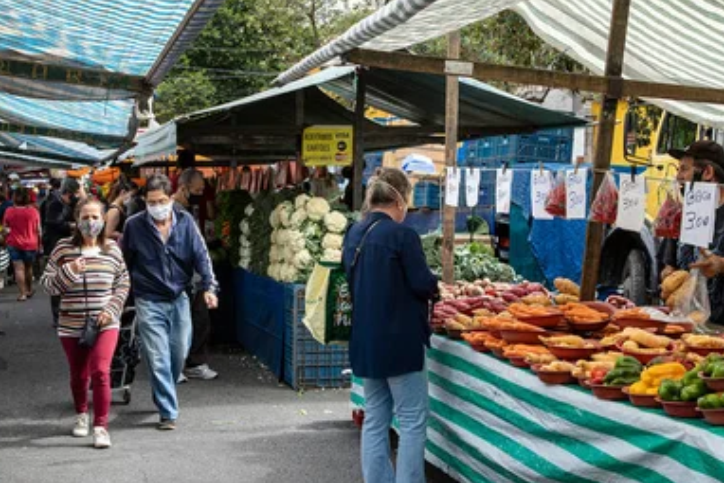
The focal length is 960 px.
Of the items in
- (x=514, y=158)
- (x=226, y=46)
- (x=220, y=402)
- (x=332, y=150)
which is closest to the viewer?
(x=220, y=402)

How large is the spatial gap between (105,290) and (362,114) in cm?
444

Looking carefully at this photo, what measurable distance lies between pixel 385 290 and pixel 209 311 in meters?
6.17

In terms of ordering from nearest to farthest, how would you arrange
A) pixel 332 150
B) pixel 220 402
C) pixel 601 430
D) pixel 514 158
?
pixel 601 430 < pixel 220 402 < pixel 332 150 < pixel 514 158

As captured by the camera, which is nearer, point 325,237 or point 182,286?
point 182,286

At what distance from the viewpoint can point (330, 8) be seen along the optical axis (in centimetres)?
3575

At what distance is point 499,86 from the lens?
34.9m

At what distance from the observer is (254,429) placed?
809 centimetres

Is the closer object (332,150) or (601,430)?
(601,430)

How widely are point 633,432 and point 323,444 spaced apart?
12.1ft

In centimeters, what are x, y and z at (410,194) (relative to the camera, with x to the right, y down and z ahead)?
(29, -29, 585)

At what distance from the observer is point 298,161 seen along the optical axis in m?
12.0

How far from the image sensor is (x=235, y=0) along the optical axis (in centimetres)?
3128

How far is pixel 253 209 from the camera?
39.8 ft

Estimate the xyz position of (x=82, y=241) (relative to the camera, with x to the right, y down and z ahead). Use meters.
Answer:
(-2.19, 0.00, 7.55)

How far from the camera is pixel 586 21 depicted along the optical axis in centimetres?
825

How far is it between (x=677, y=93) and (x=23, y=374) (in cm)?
742

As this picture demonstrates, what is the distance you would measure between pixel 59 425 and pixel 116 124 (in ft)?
24.5

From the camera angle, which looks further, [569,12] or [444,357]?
[569,12]

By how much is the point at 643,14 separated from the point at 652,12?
99 millimetres

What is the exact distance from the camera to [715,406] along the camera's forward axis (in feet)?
12.9

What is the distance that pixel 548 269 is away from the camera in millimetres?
17139

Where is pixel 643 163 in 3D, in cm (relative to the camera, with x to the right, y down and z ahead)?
(477, -132, 1631)
